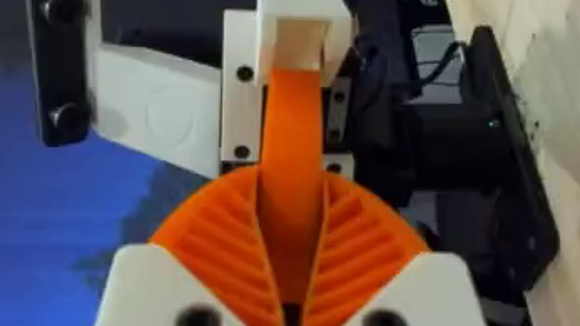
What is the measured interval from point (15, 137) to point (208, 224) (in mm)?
3315

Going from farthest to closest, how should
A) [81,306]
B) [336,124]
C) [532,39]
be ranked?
[81,306], [532,39], [336,124]

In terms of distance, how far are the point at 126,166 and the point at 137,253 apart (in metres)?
3.037

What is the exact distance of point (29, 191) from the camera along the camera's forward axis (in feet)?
9.861

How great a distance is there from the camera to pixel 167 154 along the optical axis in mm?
341

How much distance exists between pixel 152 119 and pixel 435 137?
20.3cm

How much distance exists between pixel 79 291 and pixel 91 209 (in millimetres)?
403

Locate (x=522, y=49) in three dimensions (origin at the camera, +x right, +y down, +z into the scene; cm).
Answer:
(16.3, -8.0, 43.4)

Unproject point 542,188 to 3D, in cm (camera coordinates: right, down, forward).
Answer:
(16.3, 1.6, 40.0)

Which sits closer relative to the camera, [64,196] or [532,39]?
[532,39]

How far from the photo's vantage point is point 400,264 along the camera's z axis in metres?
0.134

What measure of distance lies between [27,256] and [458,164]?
2813mm

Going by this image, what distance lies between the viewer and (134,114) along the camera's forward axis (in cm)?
34.8

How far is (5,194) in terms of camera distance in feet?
9.836

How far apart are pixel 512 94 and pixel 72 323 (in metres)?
2.659

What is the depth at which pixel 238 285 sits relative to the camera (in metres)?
0.128

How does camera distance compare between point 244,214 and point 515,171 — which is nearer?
point 244,214

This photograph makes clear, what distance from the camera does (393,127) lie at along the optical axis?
1.410ft

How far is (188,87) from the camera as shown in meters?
0.327

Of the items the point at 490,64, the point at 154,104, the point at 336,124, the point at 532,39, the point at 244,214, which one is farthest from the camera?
the point at 490,64

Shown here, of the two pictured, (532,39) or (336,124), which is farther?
(532,39)

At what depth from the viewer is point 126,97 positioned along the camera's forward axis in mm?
348

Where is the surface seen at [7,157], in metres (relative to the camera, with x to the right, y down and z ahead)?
(-1.446, -0.026, 3.088)
